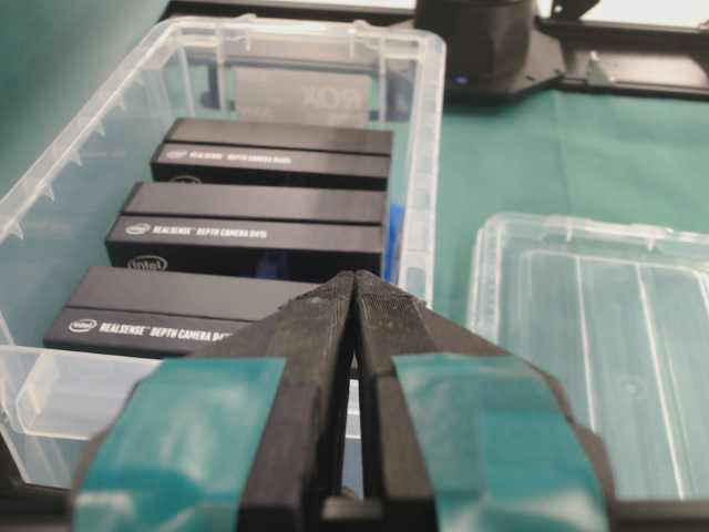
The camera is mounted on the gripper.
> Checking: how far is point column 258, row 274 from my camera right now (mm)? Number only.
364
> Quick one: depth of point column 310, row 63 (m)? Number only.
0.467
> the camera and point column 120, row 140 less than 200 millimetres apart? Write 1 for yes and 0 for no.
0
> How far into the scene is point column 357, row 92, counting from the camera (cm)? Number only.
47.4
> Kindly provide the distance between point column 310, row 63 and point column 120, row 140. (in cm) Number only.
13.9
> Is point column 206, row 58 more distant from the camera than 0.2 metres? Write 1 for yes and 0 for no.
1
